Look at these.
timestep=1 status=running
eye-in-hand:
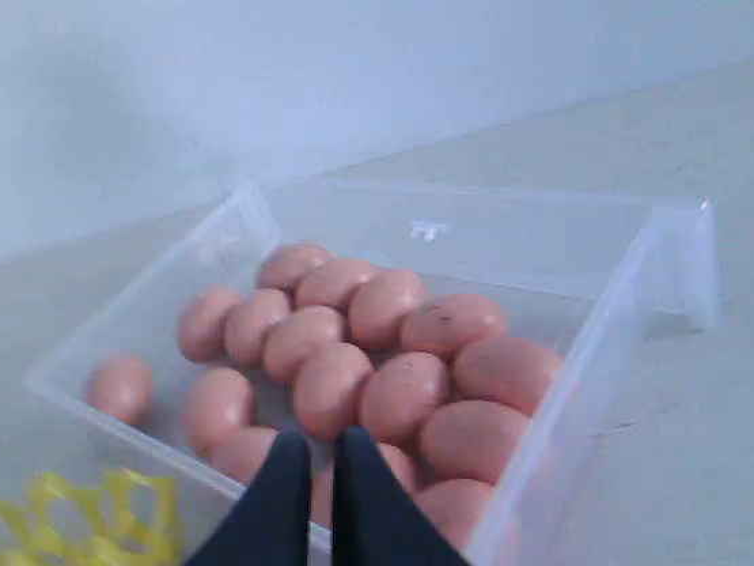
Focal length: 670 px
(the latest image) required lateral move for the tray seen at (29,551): left
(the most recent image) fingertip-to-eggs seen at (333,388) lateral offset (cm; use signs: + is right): 0.8
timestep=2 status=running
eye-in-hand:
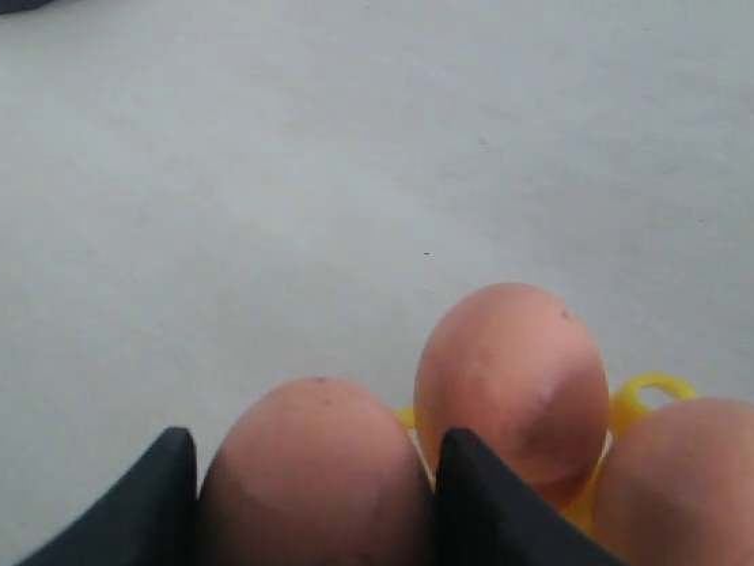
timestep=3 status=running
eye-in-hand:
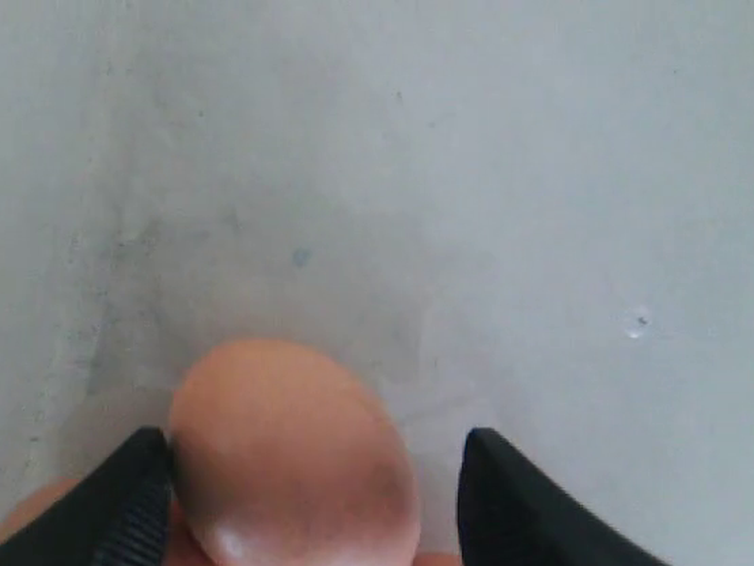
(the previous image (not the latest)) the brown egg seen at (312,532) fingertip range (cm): 2.5
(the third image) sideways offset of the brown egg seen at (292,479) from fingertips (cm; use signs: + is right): -0.5
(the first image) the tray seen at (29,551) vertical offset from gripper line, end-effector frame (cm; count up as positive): -17.5
